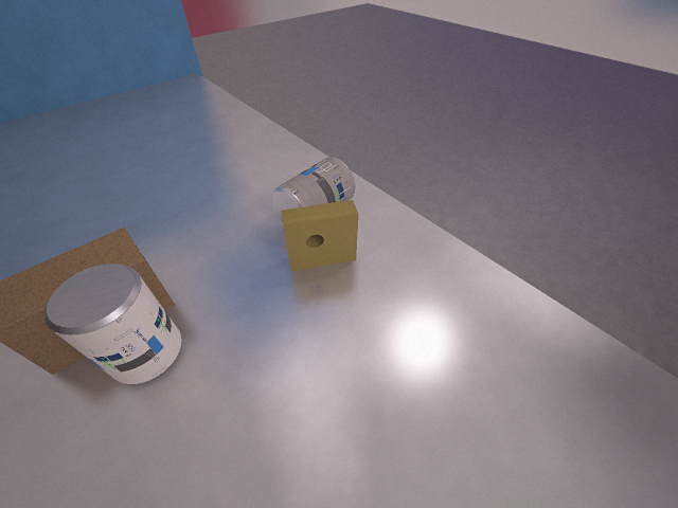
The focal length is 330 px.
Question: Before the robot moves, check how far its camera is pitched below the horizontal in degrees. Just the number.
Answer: 47

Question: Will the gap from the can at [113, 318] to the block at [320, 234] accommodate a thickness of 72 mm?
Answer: yes

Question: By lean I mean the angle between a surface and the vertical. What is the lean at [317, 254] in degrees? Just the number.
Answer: 0

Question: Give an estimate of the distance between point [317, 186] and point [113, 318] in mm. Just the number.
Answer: 281

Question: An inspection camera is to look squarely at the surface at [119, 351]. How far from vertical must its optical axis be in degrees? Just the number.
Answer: 90

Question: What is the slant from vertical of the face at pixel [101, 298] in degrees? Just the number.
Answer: 90

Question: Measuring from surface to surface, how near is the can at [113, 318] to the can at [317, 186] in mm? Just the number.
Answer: 199

